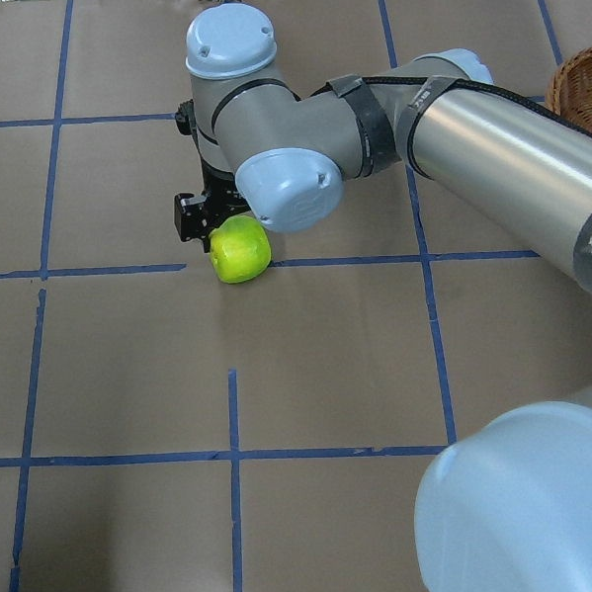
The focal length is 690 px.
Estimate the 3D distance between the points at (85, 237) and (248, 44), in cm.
42.6
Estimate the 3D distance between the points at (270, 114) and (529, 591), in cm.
41.0
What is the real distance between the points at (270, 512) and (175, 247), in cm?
34.8
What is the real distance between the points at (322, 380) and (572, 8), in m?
0.70
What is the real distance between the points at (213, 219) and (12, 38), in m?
0.50
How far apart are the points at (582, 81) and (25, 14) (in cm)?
82.0
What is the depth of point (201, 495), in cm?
77.0
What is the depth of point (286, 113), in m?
0.55
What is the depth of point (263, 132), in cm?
54.3
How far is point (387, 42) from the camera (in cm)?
101.9
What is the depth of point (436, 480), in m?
0.26
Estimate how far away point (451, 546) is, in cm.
25.8
